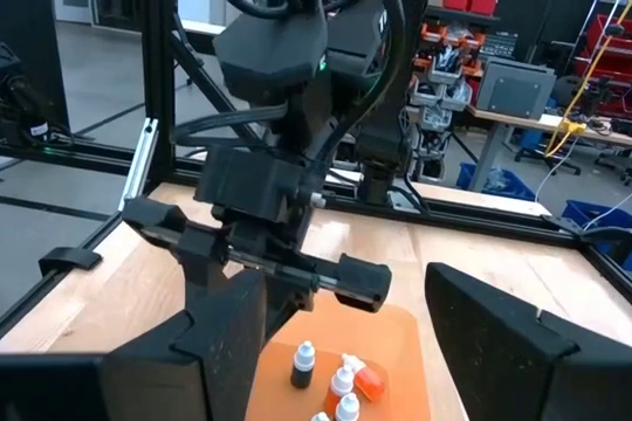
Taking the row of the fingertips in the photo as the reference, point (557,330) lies below it.
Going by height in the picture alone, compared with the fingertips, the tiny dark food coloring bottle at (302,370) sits lower.
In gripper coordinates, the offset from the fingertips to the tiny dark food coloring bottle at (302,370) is 1.8 cm to the left, 18.2 cm down and 15.7 cm forward.
